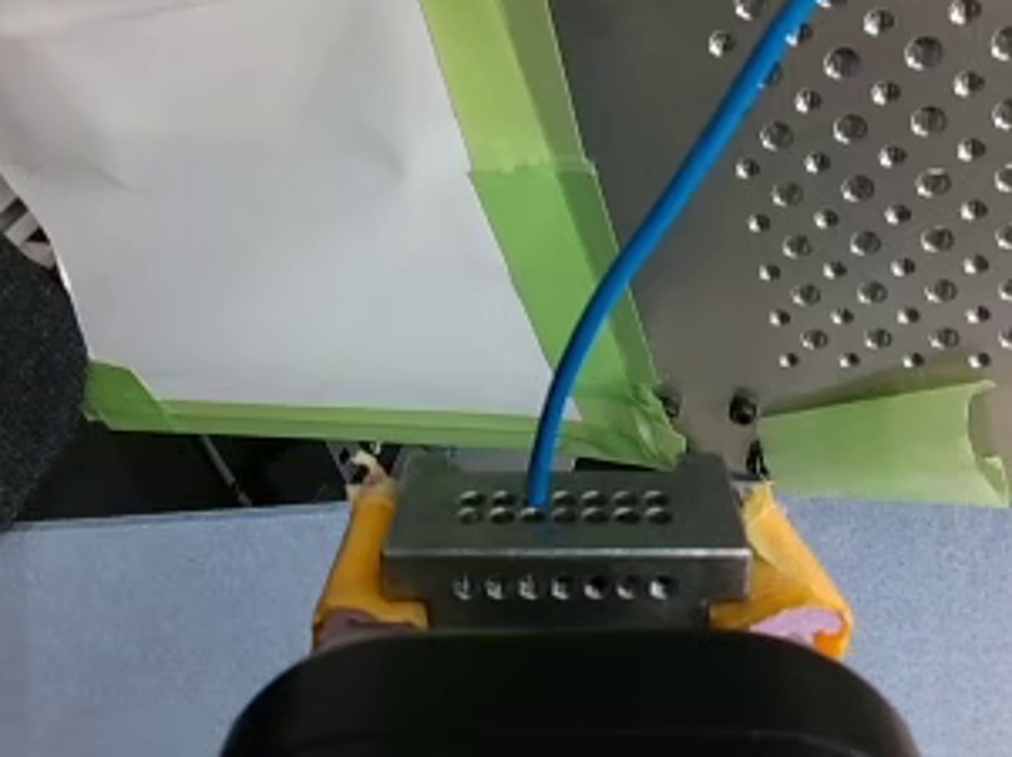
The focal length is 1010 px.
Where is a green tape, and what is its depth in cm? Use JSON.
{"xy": [896, 445], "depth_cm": 35.0}
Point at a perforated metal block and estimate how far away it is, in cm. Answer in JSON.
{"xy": [969, 213], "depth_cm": 28.9}
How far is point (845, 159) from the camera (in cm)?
28.5
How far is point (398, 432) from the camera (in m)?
0.474
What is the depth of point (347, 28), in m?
0.308
